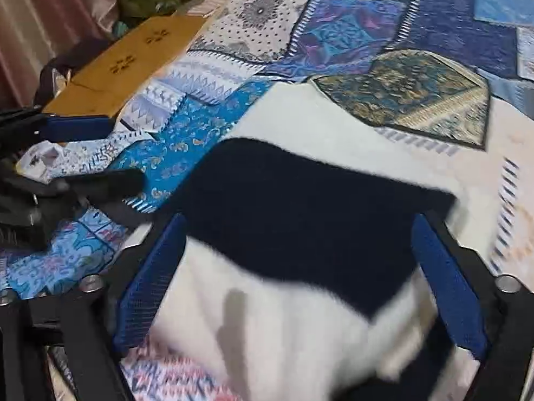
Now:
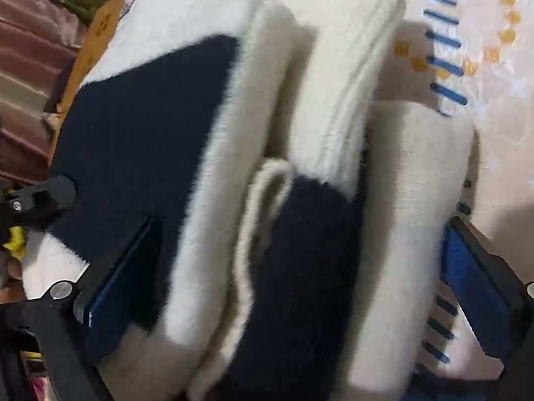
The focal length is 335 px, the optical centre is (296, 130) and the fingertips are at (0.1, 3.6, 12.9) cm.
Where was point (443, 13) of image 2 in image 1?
[506, 228]
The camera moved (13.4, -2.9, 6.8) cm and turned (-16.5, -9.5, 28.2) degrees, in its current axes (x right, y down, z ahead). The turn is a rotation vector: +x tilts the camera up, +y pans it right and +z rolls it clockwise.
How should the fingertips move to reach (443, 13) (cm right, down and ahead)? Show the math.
Match in image 1: (506, 228)
Lens distortion: too large to triangulate
Estimated depth ≈ 11.3 cm
Right of the camera ≈ 5.6 cm
Down from the camera ≈ -4.5 cm
Offset = (right, down, depth) − fingertips = (5.6, -4.5, 11.3) − (0.1, 3.6, 12.9) = (5.5, -8.1, -1.6) cm
Between the fingers? no
